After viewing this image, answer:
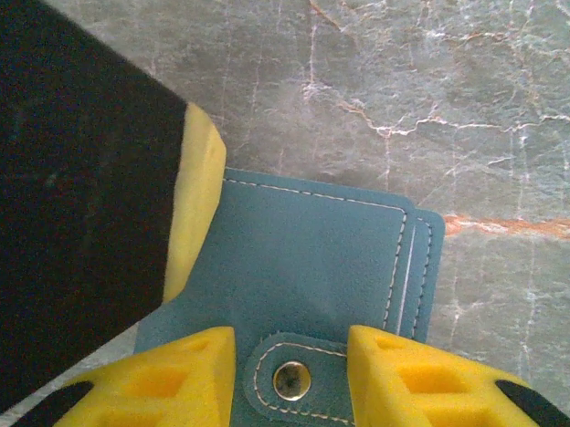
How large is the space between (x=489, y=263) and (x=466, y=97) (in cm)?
4.9

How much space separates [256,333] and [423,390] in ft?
0.144

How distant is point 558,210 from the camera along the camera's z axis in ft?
0.330

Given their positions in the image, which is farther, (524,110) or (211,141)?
(524,110)

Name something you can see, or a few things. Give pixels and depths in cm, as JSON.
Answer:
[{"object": "pale snap stud", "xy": [288, 380], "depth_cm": 9.5}, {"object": "teal card holder", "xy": [313, 258], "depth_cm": 9.6}]

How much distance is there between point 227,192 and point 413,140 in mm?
56

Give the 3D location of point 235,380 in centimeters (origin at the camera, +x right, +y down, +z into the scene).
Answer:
(-1.4, 4.6, 9.8)

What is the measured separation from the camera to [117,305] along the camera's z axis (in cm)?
5.5

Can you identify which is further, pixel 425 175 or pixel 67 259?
pixel 425 175

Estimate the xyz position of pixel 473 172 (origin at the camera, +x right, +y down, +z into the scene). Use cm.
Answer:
(5.5, -1.2, 10.3)

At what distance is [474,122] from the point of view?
103 mm

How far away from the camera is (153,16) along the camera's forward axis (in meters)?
0.113

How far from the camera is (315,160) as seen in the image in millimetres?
108

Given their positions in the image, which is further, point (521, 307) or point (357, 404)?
point (521, 307)

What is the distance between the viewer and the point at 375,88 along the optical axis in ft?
0.348

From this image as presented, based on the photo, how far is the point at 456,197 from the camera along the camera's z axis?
10.4cm

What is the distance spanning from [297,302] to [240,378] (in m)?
0.026

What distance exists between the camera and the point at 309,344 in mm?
95
